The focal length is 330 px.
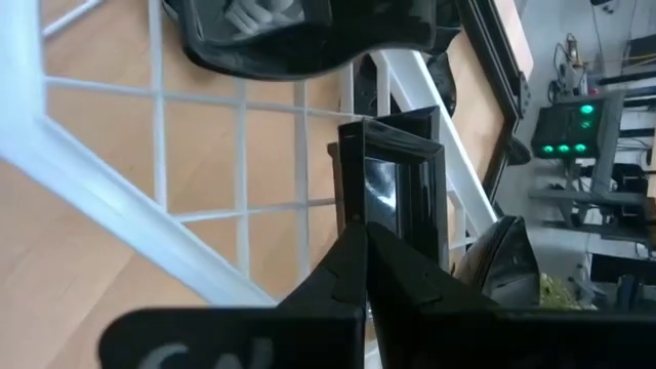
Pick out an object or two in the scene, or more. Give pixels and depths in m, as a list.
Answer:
- square plate (395,195): 0.136 m

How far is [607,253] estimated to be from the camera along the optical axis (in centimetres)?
378.6

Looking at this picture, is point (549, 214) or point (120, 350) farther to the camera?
point (549, 214)

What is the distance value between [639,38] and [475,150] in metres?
4.511

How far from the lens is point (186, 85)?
0.240 metres

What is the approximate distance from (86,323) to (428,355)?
9.13 inches

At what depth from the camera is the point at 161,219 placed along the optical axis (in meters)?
0.090

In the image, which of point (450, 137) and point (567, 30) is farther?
point (567, 30)

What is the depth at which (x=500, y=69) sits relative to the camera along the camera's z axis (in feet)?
1.818

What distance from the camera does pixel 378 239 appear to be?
0.087 metres

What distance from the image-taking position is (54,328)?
19.3cm

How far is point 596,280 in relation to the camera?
12.331 feet

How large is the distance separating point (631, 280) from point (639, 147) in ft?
4.806

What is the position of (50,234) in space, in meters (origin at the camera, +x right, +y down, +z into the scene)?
(-0.160, 0.028, 0.190)

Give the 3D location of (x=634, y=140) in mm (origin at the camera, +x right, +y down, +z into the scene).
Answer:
(2941, -425, 3156)

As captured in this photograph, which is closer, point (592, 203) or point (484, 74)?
point (484, 74)

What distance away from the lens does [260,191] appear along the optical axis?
11.29 inches

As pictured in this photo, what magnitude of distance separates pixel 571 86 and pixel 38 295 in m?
4.646
